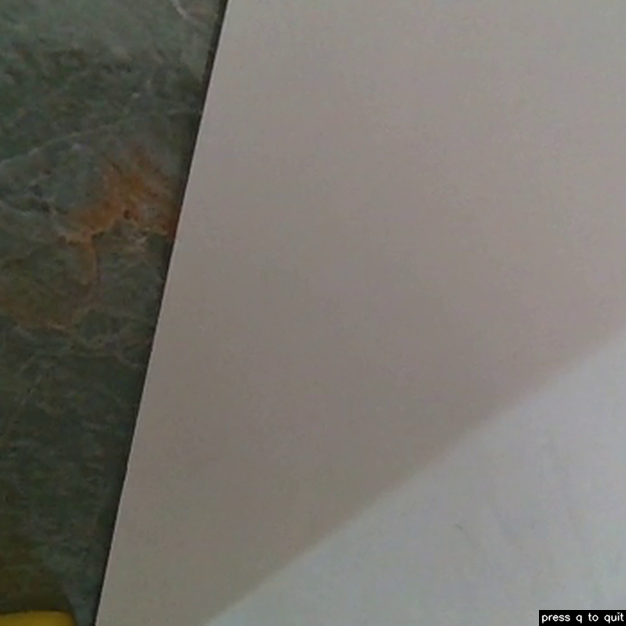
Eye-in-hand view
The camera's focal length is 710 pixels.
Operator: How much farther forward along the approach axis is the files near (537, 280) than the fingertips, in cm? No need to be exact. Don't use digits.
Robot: three centimetres
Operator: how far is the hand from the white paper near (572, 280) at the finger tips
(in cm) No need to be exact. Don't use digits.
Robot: six centimetres
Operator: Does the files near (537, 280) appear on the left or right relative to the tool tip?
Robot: right
